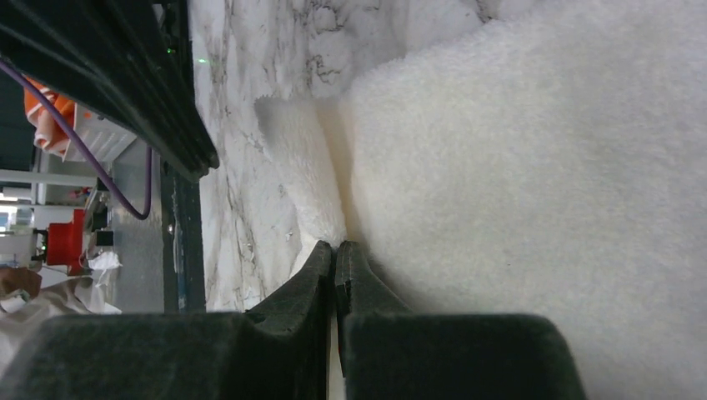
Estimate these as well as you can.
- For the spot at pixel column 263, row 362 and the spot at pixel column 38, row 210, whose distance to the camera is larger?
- The spot at pixel column 38, row 210.
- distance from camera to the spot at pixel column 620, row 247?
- 3.2 in.
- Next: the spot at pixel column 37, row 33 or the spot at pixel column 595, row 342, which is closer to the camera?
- The spot at pixel column 595, row 342.
